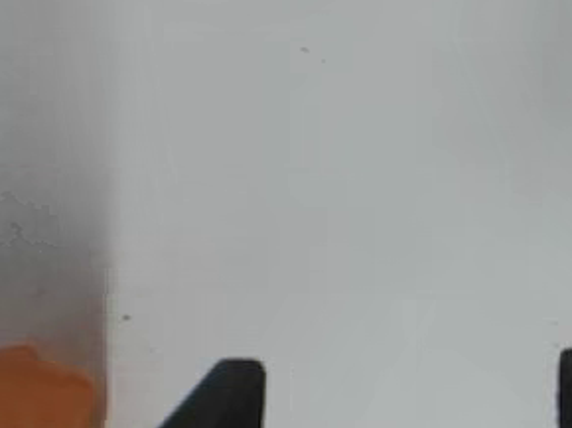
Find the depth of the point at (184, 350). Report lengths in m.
I'd say 0.392 metres.

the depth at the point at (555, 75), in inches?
13.1 inches, roughly.

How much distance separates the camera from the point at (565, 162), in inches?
It's about 13.2 inches away.

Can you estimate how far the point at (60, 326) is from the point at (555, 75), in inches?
8.7 inches or so.

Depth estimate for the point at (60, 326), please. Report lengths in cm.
About 41.1 centimetres from the camera.

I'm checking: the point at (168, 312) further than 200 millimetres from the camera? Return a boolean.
True

